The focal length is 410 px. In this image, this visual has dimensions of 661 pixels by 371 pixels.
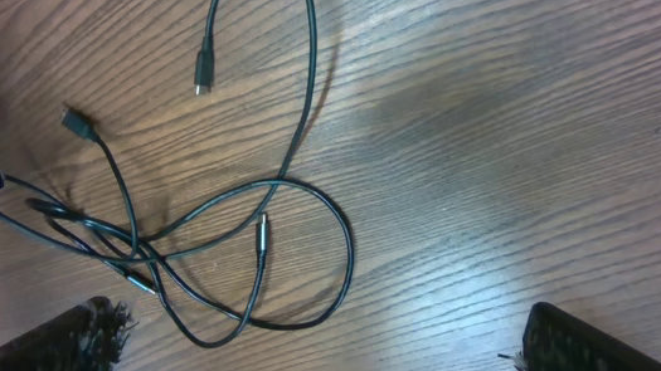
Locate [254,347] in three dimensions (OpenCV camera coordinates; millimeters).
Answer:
(-68, 147, 373)

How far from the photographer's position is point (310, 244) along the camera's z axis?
1.074 ft

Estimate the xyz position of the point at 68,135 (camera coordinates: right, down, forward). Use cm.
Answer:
(-22.3, -4.3, 34.3)

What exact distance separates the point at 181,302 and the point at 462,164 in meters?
0.27

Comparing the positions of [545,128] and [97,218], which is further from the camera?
[97,218]

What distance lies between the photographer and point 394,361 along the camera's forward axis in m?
0.35

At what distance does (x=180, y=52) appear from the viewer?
29.9 cm

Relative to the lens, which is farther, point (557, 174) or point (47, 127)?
point (47, 127)

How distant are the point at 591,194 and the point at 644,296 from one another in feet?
0.28

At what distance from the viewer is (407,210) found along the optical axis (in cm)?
30.1

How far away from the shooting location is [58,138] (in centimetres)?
34.6

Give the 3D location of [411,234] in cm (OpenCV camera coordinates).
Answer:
(6.0, 3.6, 30.6)

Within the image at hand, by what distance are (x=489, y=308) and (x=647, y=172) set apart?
14.1 centimetres

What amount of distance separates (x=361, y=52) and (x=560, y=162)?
150 mm

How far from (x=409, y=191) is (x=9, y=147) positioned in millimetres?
353

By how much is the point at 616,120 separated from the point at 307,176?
0.21m

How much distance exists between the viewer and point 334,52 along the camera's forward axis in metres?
0.28

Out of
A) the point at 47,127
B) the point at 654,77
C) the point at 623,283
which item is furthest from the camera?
the point at 47,127

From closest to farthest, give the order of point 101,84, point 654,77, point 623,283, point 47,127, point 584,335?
point 584,335 → point 654,77 → point 623,283 → point 101,84 → point 47,127

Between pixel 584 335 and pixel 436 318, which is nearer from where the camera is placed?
pixel 584 335

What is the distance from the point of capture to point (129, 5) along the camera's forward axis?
29.5 cm

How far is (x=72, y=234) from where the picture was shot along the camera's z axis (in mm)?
377

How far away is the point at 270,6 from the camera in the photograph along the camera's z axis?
275mm
